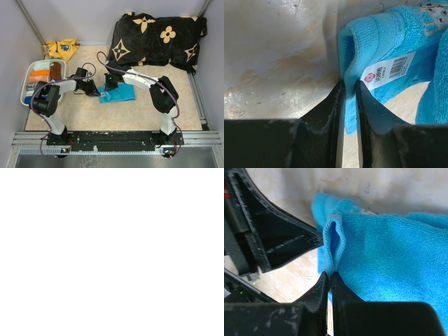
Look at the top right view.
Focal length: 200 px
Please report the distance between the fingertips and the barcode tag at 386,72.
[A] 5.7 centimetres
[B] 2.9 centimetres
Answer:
[B] 2.9 centimetres
